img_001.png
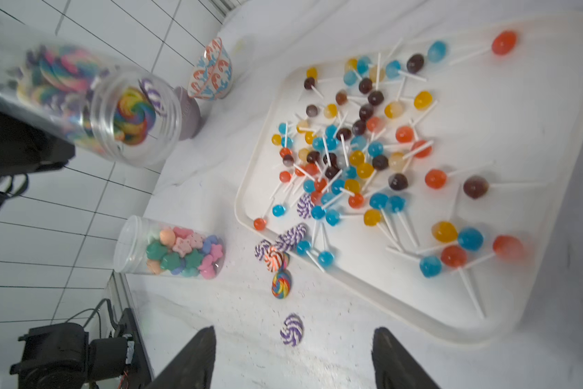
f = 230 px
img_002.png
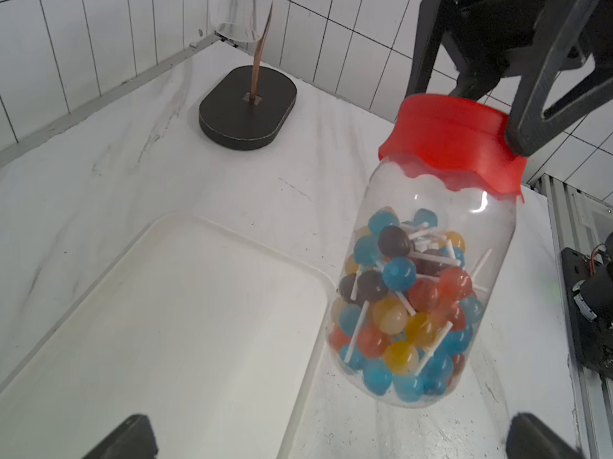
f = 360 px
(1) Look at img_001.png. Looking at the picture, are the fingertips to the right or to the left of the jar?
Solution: right
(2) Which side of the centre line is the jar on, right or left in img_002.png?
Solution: right
